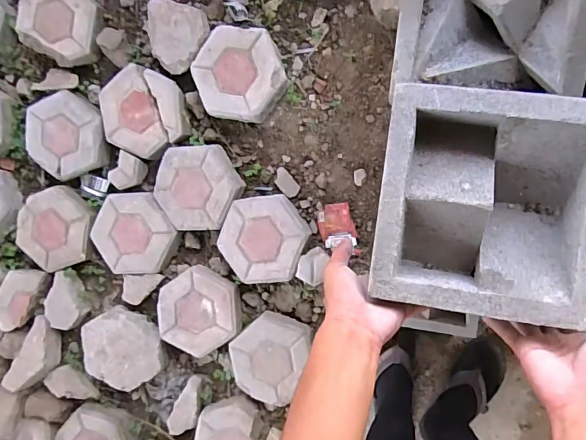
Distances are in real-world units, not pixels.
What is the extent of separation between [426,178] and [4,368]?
1261 millimetres

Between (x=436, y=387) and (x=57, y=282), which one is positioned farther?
(x=57, y=282)

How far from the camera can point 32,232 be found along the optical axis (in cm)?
118.9

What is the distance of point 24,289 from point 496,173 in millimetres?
1210

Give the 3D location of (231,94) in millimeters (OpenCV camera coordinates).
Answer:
(-138, -284, 1016)

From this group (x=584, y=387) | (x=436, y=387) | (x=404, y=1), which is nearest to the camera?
(x=584, y=387)

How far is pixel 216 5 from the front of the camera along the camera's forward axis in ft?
3.476

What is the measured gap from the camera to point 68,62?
113.4 centimetres

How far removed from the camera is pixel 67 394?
3.890 ft

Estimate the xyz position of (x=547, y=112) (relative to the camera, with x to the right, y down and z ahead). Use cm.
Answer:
(21.9, -9.2, 36.6)

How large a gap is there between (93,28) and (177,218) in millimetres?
504

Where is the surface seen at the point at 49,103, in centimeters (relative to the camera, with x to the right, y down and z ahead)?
(-60.8, -29.2, 114.9)

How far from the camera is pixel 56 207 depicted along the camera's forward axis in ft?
3.762

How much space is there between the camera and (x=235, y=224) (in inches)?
41.32

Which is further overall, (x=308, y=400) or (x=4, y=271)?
(x=4, y=271)

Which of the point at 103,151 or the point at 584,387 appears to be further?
the point at 103,151

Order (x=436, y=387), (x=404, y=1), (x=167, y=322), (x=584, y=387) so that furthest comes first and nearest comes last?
(x=167, y=322) → (x=436, y=387) → (x=404, y=1) → (x=584, y=387)

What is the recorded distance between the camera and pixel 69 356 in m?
1.219

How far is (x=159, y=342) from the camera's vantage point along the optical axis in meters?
1.156

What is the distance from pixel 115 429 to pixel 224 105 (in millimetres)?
868

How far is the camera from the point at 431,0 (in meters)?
0.501

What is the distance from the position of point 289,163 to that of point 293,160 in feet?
0.039

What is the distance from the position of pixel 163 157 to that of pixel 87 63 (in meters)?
0.317
